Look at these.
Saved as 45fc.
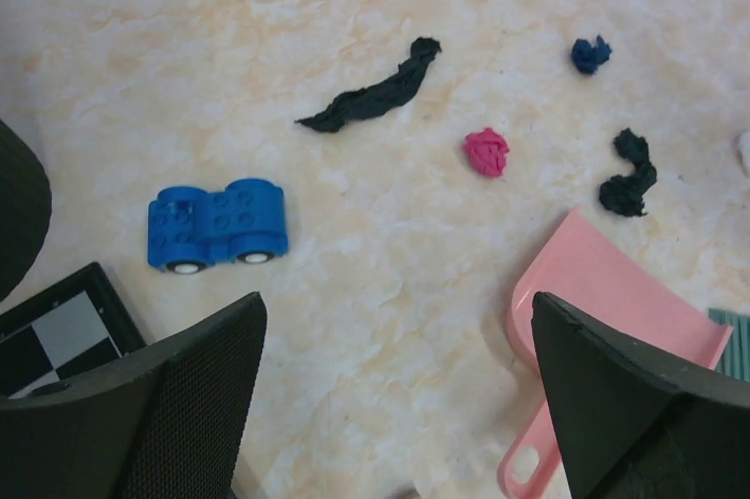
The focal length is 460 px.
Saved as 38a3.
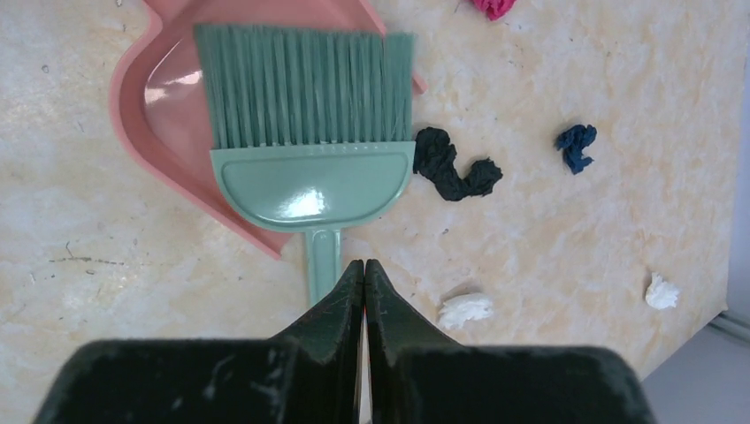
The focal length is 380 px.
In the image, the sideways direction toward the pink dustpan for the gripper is left.
